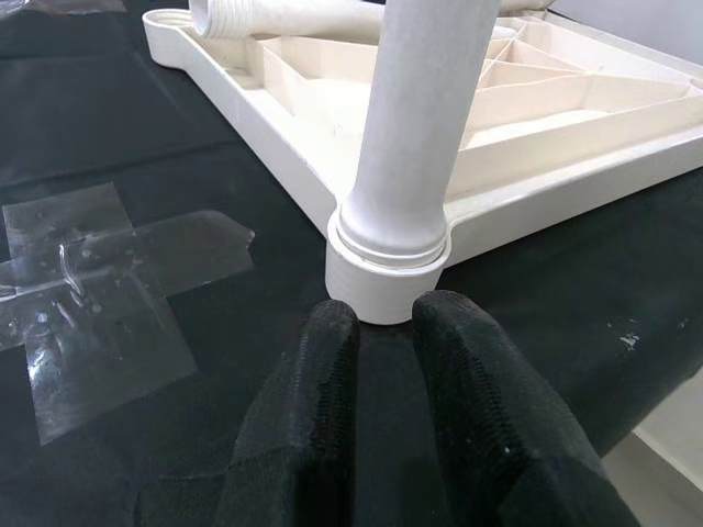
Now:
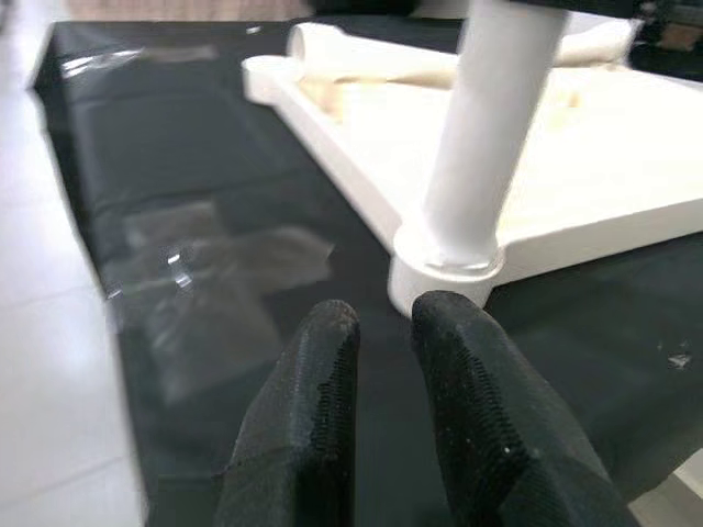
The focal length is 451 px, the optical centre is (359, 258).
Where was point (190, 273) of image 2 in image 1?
[81, 275]
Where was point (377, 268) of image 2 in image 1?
[311, 254]
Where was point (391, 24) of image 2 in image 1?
out of view
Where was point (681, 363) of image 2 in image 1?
[631, 343]
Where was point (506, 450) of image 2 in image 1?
on the gripper
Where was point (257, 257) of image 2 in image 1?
[166, 249]
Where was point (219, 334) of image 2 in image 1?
[116, 348]
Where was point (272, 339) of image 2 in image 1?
[183, 350]
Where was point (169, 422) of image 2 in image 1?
[47, 470]
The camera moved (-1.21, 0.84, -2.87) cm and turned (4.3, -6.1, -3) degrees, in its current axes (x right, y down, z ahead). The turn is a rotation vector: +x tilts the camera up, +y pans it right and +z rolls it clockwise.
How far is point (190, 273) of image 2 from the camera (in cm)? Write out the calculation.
In image 1: (81, 275)
Lens distortion: small
Corrected for the turn = (81, 275) rotated by (-4.3, 6.1, 3) degrees = (141, 294)
Disparity in x = 141 - 190 = -49 px
Pixels from centre = 141 - 359 = -218 px
Depth = (focal length · move right - pixels from centre · move ahead) / disparity = (451 · (-1.21) - (-218) · (-2.87)) / (-49) = (-545.71 - 625.66) / (-49) = -1171.37 / (-49) = 23.9 cm
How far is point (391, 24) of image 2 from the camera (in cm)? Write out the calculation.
In image 1: out of view, so can't triangulate
Estimated depth ≈ 80.2 cm
